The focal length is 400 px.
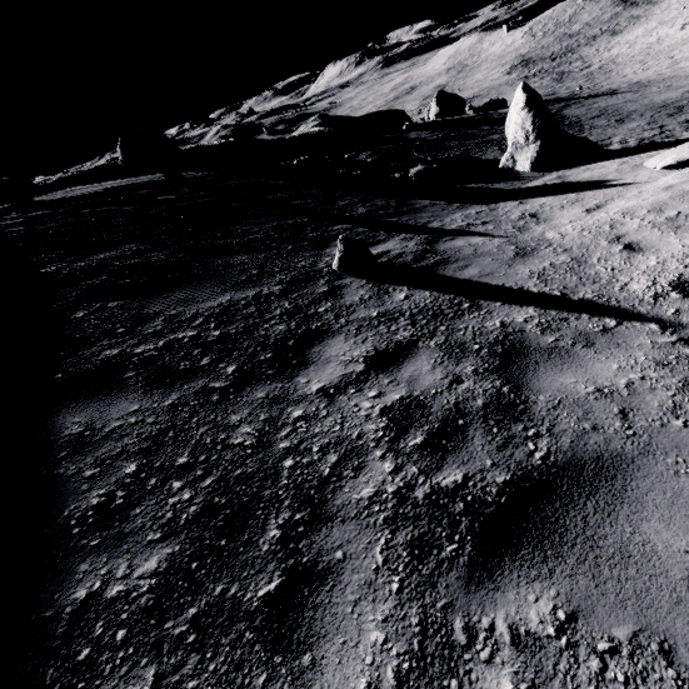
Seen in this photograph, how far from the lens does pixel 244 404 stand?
3618 millimetres

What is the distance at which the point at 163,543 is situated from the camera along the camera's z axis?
2.51 meters

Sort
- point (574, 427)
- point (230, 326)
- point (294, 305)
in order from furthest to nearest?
point (294, 305)
point (230, 326)
point (574, 427)

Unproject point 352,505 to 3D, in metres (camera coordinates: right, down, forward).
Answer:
(0.05, 1.02, 2.60)

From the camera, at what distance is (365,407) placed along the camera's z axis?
3410 millimetres

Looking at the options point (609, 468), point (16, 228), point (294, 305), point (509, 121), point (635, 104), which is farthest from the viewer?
point (635, 104)

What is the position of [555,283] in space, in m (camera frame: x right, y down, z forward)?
(2.69, -0.79, 4.98)

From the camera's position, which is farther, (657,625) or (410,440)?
(410,440)

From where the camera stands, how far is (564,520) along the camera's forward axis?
229 cm

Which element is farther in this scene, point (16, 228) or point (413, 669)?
point (16, 228)

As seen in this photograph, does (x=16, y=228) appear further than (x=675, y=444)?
Yes

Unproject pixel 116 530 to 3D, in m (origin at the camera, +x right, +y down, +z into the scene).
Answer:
(-1.42, 1.16, 2.60)

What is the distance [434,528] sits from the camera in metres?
2.38

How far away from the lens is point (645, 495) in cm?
234

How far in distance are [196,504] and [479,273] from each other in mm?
4572

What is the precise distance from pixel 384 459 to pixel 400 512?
441mm

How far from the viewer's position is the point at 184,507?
2.72 metres

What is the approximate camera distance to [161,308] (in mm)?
5506

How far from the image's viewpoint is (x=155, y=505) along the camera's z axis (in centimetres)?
275

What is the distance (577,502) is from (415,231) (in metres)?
6.52

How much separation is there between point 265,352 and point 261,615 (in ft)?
8.68

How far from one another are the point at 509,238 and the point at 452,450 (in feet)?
16.9

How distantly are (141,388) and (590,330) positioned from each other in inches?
175
